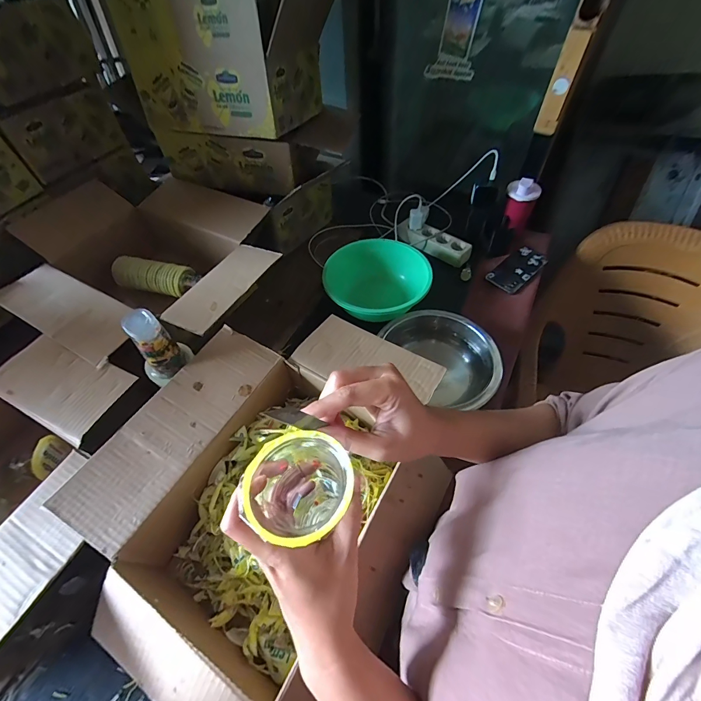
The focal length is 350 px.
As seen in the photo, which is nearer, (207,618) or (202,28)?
(207,618)

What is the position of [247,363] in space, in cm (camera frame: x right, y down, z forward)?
(-16.4, 2.0, 55.7)

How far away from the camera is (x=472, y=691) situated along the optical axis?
19.9 centimetres

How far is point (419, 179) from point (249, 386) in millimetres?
1044

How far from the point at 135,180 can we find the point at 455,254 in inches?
34.64

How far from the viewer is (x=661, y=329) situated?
3.375 ft

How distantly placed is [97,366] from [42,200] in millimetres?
521

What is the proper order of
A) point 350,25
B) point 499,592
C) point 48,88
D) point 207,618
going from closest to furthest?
point 499,592, point 207,618, point 48,88, point 350,25

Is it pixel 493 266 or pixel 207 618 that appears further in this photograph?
pixel 493 266

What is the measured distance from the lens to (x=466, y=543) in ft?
0.95

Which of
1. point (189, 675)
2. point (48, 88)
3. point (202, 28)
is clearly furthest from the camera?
point (48, 88)

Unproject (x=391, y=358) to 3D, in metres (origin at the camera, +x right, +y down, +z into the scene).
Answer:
(0.069, 0.014, 0.584)

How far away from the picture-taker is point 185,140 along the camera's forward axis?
0.80 metres

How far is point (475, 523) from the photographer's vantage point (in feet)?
0.95

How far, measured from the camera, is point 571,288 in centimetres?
104.3

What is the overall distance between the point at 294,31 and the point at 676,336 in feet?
4.14

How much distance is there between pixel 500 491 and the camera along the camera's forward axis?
27.3 centimetres

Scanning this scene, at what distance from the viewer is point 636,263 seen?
1.00 m

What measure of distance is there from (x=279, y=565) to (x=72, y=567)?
1.669ft

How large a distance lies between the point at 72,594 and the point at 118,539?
19.2 cm

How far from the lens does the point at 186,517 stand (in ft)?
1.77

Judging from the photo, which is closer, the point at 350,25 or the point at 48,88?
the point at 48,88

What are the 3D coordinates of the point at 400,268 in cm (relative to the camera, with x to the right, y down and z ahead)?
(11.6, -18.8, 79.9)
